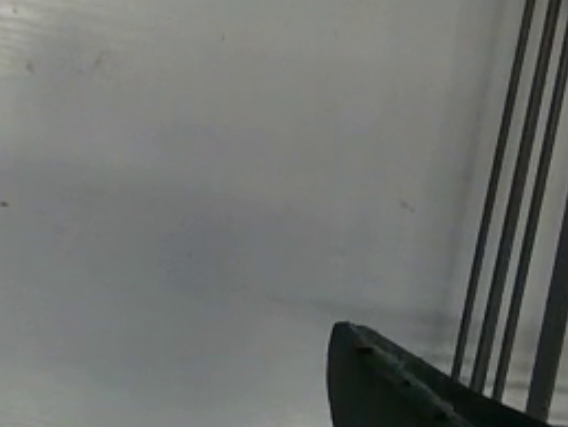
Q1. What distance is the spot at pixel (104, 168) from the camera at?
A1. Around 34.3 cm.

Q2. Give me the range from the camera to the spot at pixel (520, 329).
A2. That's 40.3 cm.

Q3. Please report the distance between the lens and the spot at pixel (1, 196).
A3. 33.4 cm, roughly.

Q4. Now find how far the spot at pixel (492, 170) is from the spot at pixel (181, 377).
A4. It comes to 15.7 cm.

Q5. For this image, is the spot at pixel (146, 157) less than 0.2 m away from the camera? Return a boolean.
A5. False

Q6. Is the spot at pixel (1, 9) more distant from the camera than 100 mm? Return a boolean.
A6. True

